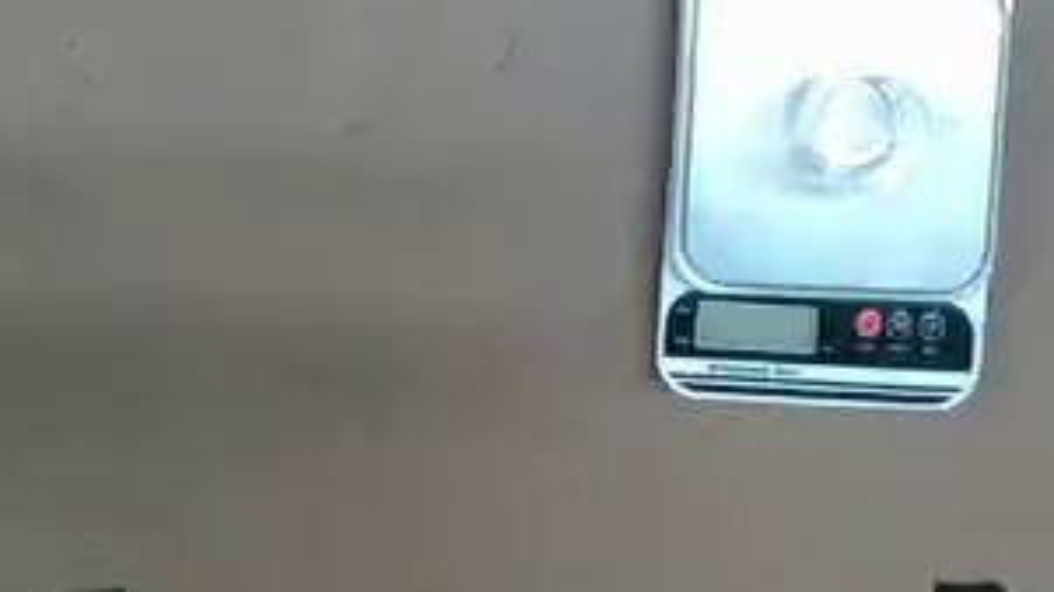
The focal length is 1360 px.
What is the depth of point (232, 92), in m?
0.61
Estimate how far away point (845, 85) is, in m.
0.58
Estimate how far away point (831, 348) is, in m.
0.61
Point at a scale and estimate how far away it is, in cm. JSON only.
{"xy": [838, 113], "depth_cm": 58.4}
